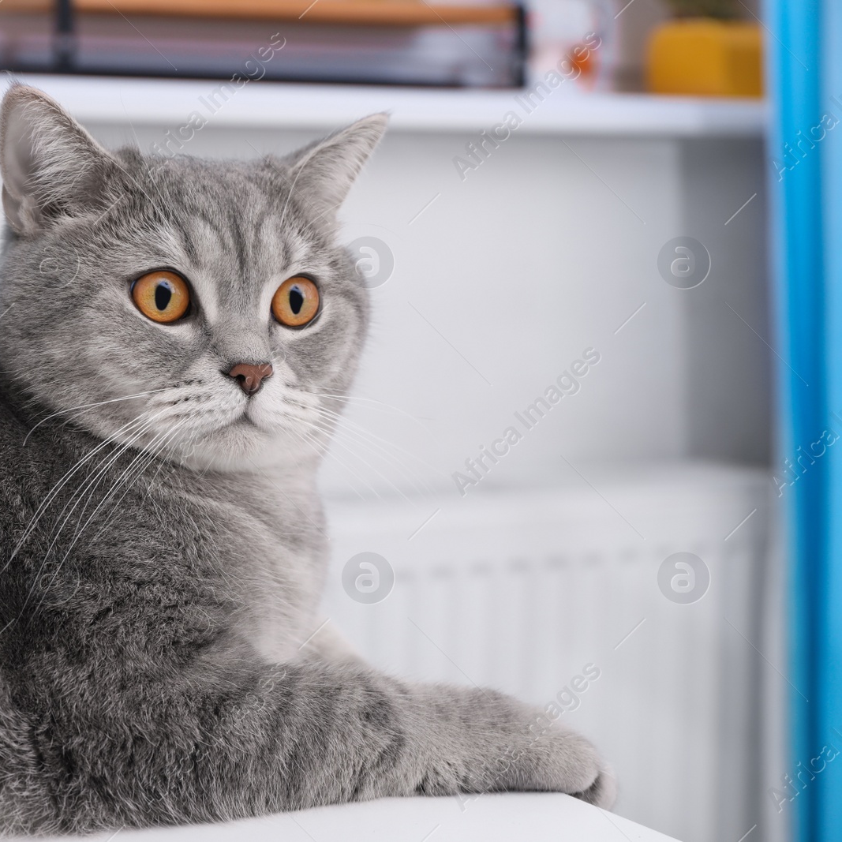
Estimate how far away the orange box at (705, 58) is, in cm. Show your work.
Endpoints: (646, 58), (762, 58)
Real span: about 4.6 cm
Span in the image = 762 - 646 = 116 px
Focal length: about 3400 px
Distance = focal length * real span / span in the image = 3400 * 4.6 / 116 = 134.8 cm
